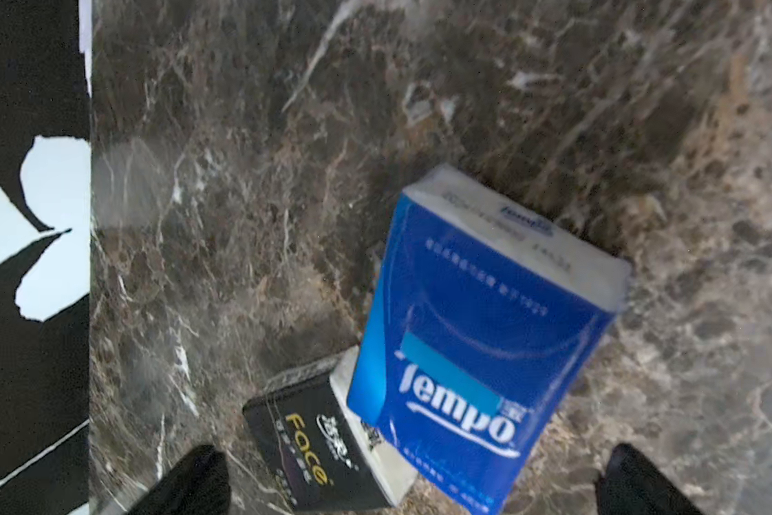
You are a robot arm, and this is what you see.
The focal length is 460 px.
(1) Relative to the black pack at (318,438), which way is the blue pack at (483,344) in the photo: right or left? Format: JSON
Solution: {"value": "right"}
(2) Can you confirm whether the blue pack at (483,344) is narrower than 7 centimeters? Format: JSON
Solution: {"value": true}
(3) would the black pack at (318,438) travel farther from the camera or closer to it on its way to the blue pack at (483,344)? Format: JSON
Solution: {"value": "closer"}
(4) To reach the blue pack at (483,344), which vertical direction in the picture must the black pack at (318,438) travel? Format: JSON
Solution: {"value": "up"}
